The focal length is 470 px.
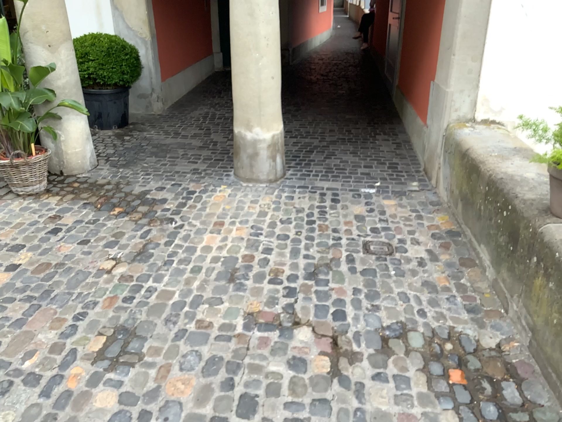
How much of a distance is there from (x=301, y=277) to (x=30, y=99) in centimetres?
262

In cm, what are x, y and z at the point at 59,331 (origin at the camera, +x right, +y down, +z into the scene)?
(-105, 58, 227)

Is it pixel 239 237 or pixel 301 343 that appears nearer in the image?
pixel 301 343

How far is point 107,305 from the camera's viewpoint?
2.47 meters

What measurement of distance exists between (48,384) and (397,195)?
2.75 meters

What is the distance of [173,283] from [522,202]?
1.87 meters

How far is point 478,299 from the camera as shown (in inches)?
99.1

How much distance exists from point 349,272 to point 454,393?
0.97m

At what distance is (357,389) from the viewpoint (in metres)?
1.99

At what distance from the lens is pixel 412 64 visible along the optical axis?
4836mm

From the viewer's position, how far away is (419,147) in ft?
14.3

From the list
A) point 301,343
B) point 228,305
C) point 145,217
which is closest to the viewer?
point 301,343

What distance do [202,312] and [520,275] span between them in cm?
157

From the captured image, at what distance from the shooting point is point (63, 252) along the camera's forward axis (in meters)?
2.95

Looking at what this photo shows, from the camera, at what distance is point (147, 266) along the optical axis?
9.25ft

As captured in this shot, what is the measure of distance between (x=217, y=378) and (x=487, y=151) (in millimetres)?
2110

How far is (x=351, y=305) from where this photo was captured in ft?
8.22

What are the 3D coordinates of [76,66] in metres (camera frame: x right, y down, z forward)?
(-1.73, -1.26, 4.07)

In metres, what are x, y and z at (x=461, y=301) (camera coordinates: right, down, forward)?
(0.99, 0.48, 2.52)

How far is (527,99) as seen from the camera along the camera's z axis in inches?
136

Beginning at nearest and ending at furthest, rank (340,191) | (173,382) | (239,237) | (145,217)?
(173,382) < (239,237) < (145,217) < (340,191)

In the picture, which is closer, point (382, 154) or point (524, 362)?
point (524, 362)

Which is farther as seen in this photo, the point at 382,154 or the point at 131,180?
the point at 382,154
